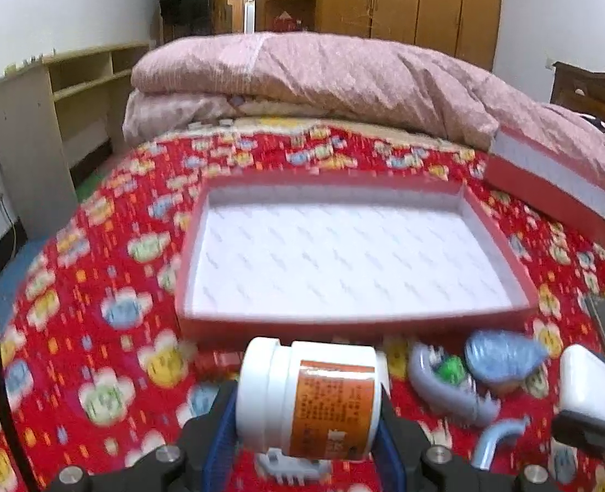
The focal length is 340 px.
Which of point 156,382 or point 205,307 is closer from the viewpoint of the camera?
point 156,382

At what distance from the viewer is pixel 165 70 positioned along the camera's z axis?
0.681 m

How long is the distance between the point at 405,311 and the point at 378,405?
0.169 meters

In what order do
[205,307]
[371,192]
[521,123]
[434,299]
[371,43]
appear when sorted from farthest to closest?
[371,43] > [521,123] > [371,192] > [434,299] > [205,307]

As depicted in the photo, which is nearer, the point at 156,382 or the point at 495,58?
the point at 156,382

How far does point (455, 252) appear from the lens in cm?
30.6

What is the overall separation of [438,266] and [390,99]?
57.0 cm

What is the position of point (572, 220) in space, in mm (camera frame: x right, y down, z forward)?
(412, -60, 395)

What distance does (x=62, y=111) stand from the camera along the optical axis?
4.130 feet

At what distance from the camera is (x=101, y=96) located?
1.655 m

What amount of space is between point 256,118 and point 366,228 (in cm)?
51.6

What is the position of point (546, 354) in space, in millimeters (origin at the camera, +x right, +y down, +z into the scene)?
(194, 76, 204)

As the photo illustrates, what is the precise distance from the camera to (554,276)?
0.973 ft

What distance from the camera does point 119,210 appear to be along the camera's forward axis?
0.340 m

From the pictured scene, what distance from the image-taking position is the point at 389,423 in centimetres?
8.3

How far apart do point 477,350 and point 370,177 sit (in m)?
0.203

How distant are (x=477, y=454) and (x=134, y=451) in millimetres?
208

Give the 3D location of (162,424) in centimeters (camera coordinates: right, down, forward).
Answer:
(-8.6, 10.5, 17.0)

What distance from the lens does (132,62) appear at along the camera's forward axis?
1589 mm

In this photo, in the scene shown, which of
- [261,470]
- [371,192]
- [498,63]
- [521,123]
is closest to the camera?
[261,470]

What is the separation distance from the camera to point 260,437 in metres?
0.088

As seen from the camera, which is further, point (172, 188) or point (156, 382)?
point (172, 188)

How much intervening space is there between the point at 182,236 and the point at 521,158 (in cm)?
59.8
